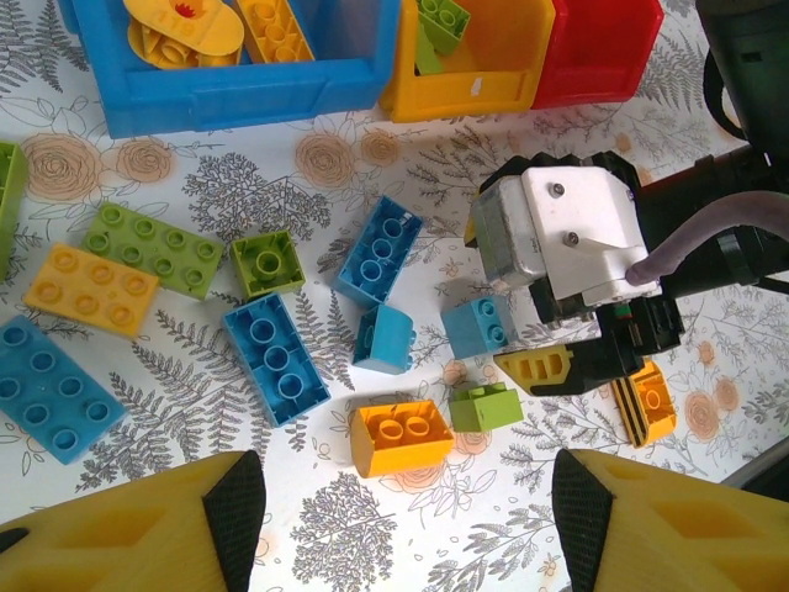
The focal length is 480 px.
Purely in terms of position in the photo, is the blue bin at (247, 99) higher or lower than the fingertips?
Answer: higher
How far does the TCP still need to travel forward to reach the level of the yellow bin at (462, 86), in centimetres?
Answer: 28.3 cm
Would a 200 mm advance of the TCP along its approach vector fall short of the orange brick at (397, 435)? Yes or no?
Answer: no
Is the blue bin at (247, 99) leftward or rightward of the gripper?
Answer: left
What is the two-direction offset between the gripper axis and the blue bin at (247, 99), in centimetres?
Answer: left 8.3 cm, up 5.6 cm
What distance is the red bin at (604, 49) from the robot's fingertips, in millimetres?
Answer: 444 mm
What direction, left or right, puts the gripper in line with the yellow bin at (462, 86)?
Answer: right
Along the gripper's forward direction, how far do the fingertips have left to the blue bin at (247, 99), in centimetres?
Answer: 20.3 cm
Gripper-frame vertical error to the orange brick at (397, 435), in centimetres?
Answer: down 10.9 cm
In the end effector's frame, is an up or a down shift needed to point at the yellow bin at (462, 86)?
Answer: up
